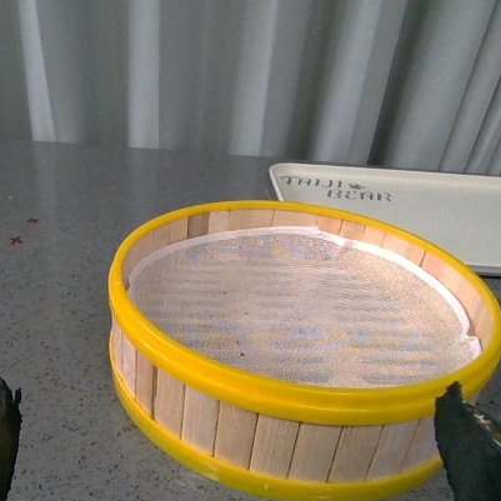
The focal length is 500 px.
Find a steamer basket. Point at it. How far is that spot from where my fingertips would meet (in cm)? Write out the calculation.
Where the fingertips would meet: pixel (222, 411), depth ≈ 10.2 cm
Steamer basket: pixel (266, 436), depth ≈ 21.6 cm
Forward = object depth - fingertip depth = 21.6 - 10.2 = 11.4 cm
Right of the fingertips ≈ 2.9 cm
Down from the fingertips ≈ 3.5 cm
Distance = √(forward² + right² + down²) = √(11.4² + 2.9² + 3.5²) = 12.3 cm
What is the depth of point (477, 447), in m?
0.09
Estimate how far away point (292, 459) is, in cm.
21.9
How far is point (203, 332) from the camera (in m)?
0.30
